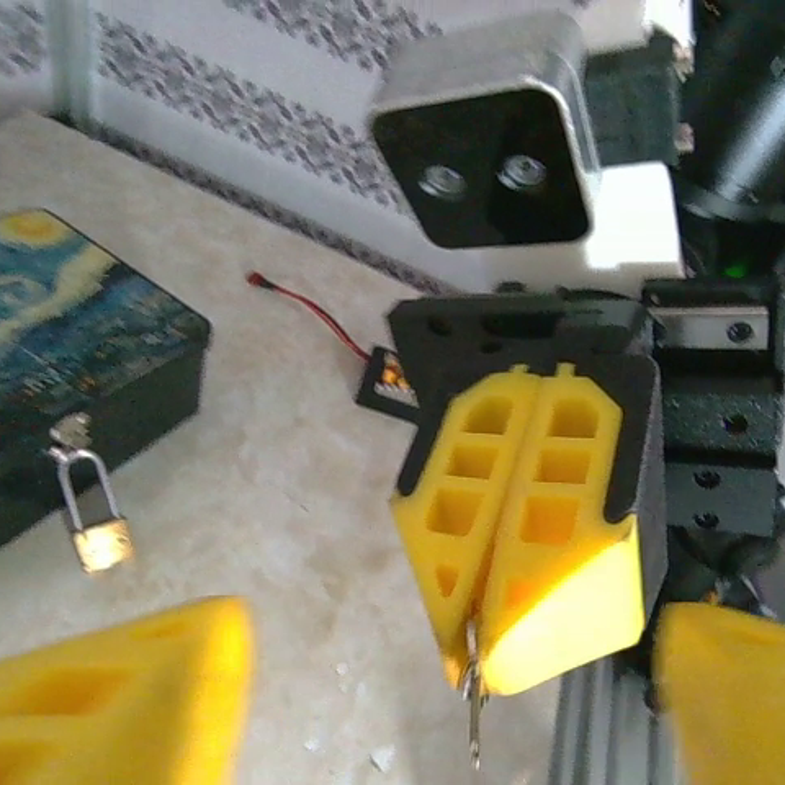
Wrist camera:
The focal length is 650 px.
Horizontally speaking, would a leftward step take the gripper away from the latch seen at x=69, y=437?
No

Is it left or right that the padlock seen at x=98, y=530 needs to move in order to be horizontally centred in the image?
right

Will moving the gripper forward by 10 cm overshoot the latch seen at x=69, y=437 at the fingertips?
No

